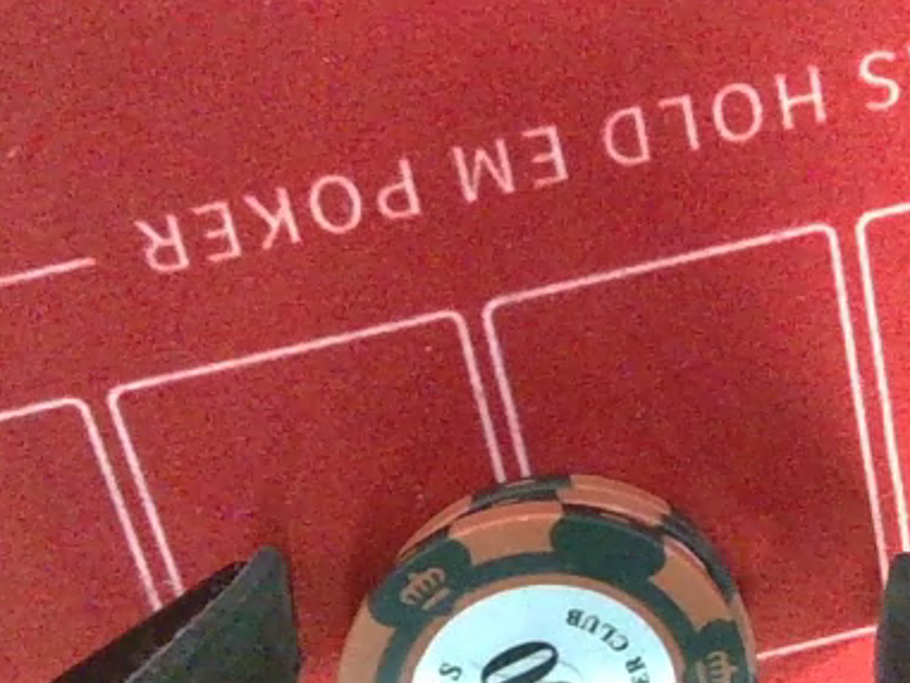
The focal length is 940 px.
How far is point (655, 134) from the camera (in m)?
0.088
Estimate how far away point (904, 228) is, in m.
0.092
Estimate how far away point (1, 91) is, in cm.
8.3
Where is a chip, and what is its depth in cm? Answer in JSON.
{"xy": [548, 672], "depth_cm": 8.9}
